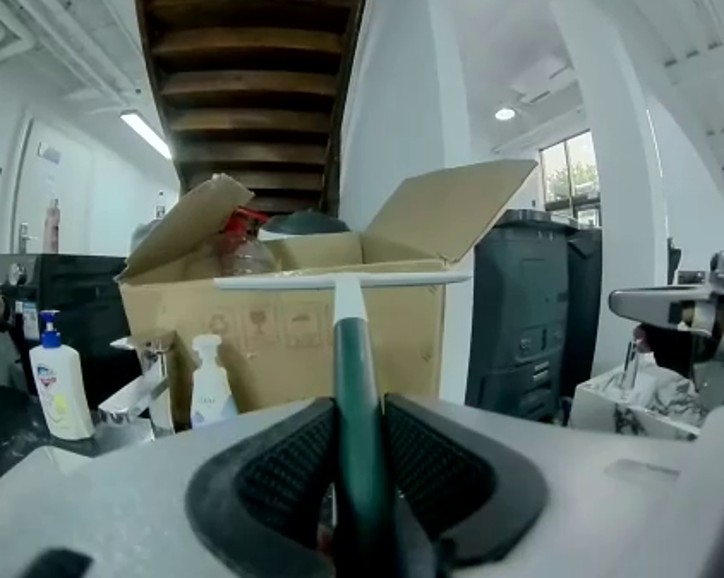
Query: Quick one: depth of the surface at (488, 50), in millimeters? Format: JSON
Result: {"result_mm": 3143}
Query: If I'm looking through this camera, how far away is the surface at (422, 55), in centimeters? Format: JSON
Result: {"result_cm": 69.6}
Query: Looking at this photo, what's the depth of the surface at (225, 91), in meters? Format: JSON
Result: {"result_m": 1.237}
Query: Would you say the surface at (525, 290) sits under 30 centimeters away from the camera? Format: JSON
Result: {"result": false}
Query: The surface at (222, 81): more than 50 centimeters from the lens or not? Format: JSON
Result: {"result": true}
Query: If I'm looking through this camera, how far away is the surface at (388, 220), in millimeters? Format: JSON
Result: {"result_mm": 758}
